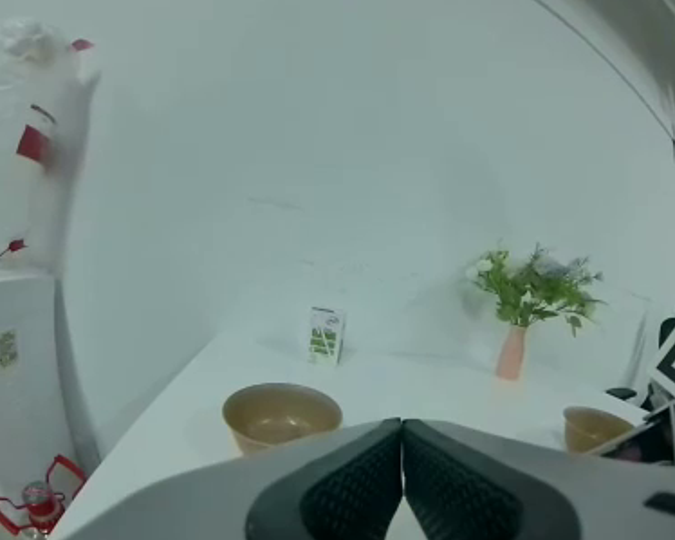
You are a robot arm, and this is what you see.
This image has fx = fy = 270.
Input: Please tell me the depth of point 596,270 as seen from the camera. Use millimeters.
Output: The range from the camera to point 596,270 is 728 mm.
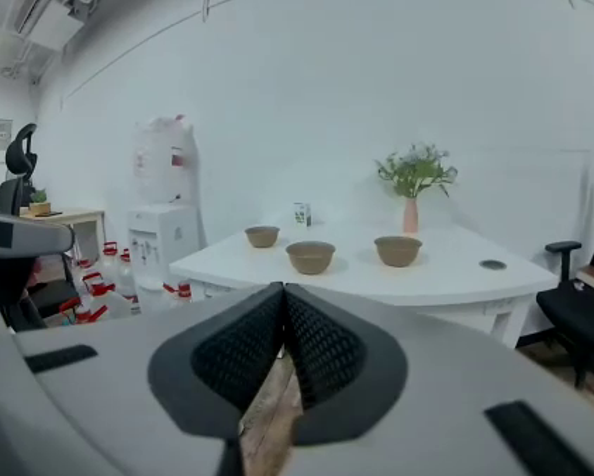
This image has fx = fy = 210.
Input: Please tell me the depth of point 441,264 as seen from the camera. Use millimeters.
Output: The range from the camera to point 441,264 is 486 mm.
